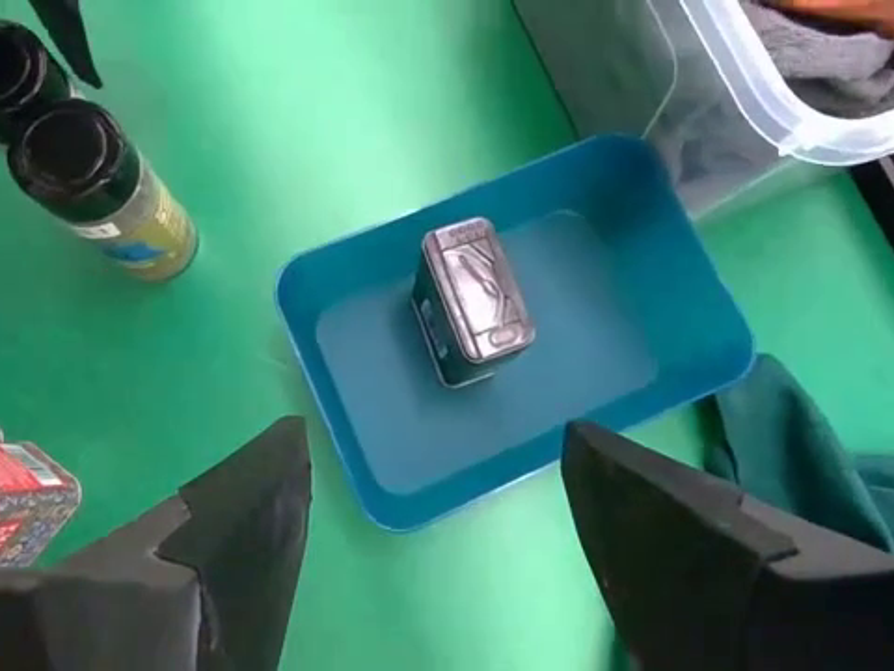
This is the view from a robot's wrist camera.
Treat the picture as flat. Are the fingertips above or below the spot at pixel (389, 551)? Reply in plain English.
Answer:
In the picture, the fingertips are above the spot at pixel (389, 551).
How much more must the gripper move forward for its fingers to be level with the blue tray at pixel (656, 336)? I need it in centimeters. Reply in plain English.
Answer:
The blue tray at pixel (656, 336): 20.3 centimetres.
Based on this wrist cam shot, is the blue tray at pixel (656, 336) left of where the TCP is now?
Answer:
No.
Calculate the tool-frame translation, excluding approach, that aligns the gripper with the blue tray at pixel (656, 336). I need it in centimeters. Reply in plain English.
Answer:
Move the gripper 13.4 centimetres right and 5.5 centimetres down.
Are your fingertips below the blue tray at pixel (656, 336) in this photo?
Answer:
Yes.
